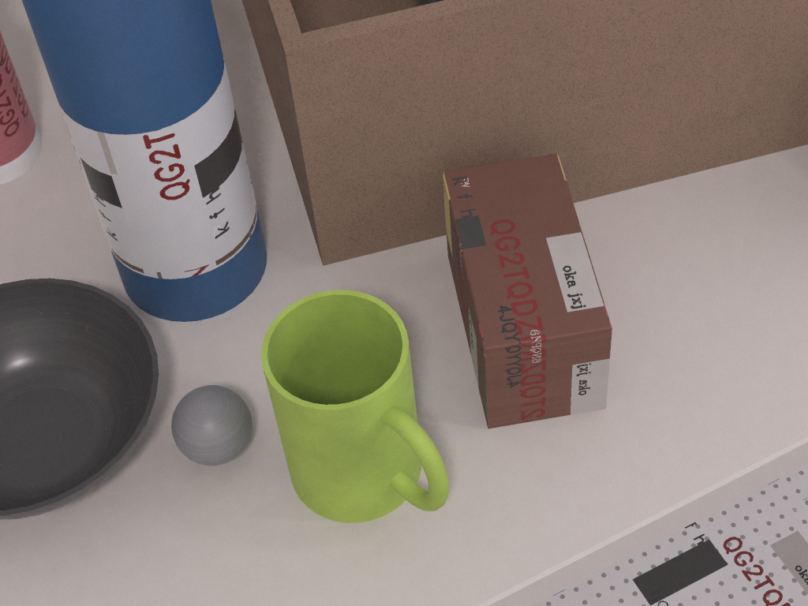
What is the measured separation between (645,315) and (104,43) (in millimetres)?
339

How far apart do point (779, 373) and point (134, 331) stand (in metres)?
0.353

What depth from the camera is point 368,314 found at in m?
0.716

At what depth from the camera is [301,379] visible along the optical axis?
0.748 m

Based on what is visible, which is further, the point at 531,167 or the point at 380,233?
the point at 380,233

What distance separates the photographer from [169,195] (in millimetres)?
755

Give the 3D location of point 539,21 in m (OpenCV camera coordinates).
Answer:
(0.071, -0.147, 0.755)

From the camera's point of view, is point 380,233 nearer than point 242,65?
Yes

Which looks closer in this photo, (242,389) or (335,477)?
(335,477)

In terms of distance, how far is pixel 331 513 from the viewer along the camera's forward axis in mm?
748

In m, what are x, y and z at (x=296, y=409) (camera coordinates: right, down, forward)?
(-0.050, 0.050, 0.676)

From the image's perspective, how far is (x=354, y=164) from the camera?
80.0cm

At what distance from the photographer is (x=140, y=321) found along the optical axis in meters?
0.782

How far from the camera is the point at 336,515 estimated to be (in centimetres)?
74.8

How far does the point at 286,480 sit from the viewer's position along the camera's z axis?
0.770 metres

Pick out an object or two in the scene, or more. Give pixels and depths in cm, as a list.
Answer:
- box [526, 291]: 74.3 cm

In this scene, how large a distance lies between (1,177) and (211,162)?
0.724 feet

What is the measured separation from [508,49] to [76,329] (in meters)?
0.286
